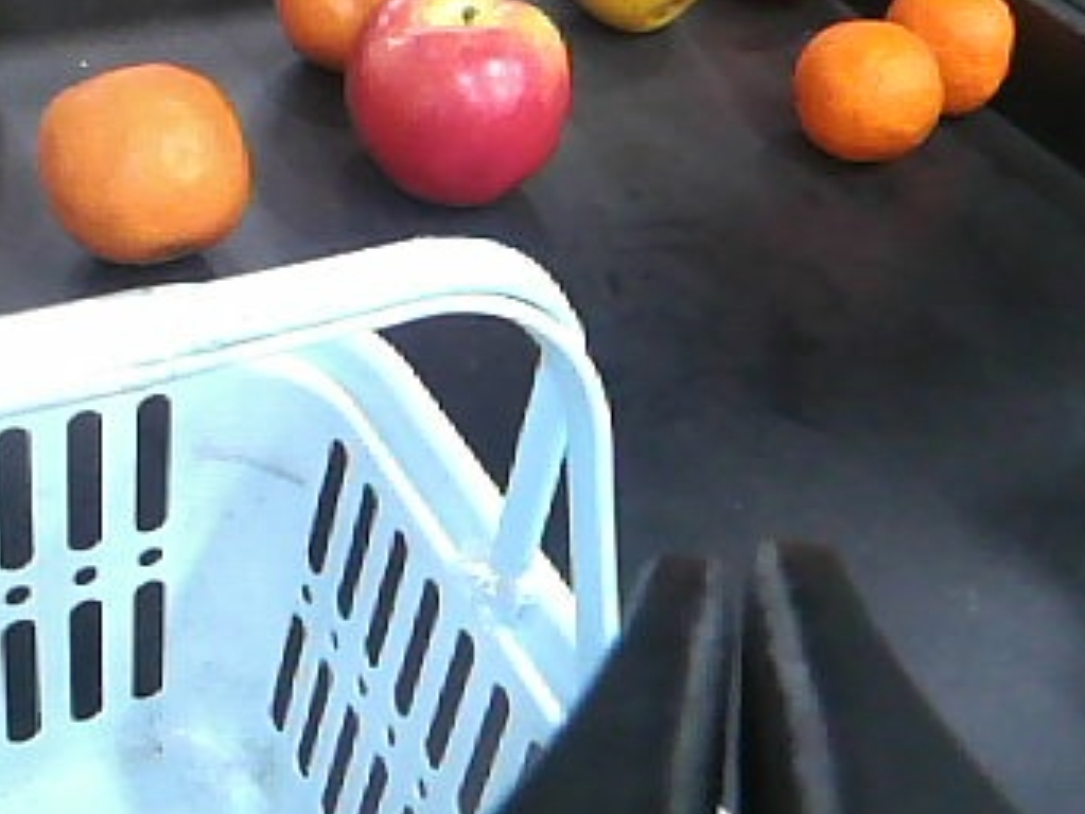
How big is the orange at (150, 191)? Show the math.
Actual size ≈ 7.2 cm
Endpoints: (120, 69), (167, 257)
Apparent size = √((167 − 120)² + (257 − 69)²) = 194 px
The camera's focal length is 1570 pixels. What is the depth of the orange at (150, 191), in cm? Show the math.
Distance = focal length × actual size ÷ apparent size = 1570 × 7.2 ÷ 194 = 58.3 cm
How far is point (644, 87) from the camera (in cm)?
81.9
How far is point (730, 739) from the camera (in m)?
0.103
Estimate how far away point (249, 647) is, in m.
0.445
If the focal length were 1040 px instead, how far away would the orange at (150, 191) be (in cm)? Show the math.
Distance = focal length × actual size ÷ apparent size = 1040 × 7.2 ÷ 194 = 38.6 cm
